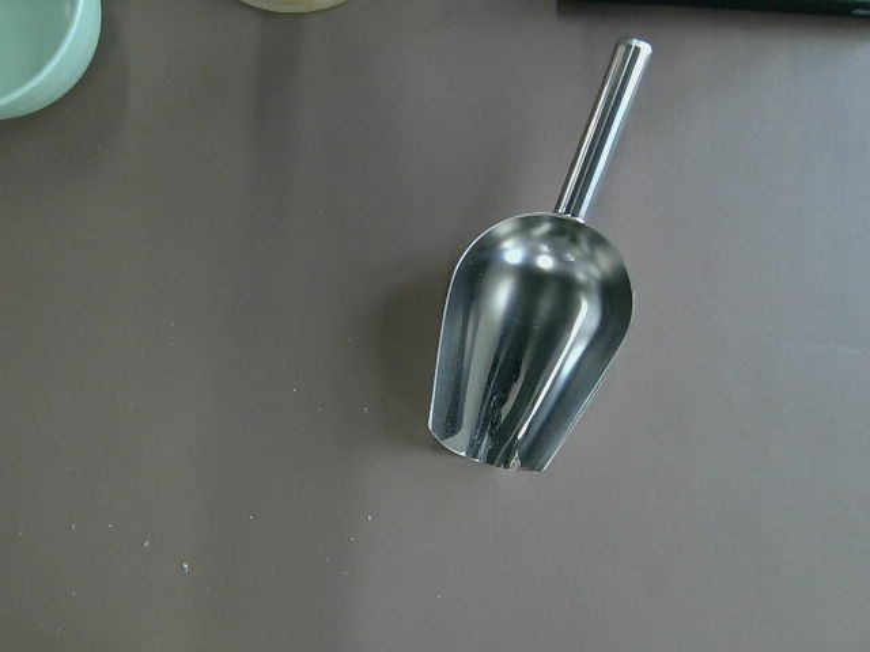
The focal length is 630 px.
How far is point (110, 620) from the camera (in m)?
0.371
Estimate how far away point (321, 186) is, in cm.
37.2
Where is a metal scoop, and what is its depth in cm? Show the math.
Position in the image: (538, 295)
Edges: (500, 222), (631, 288)
Apparent size = sqrt((631 - 500)^2 + (288 - 222)^2) = 147 px
Actual size ≈ 7.6 cm
Distance from the camera = focal length * actual size / apparent size = 630 * 7.6 / 147 = 32.6 cm
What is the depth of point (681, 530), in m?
0.363
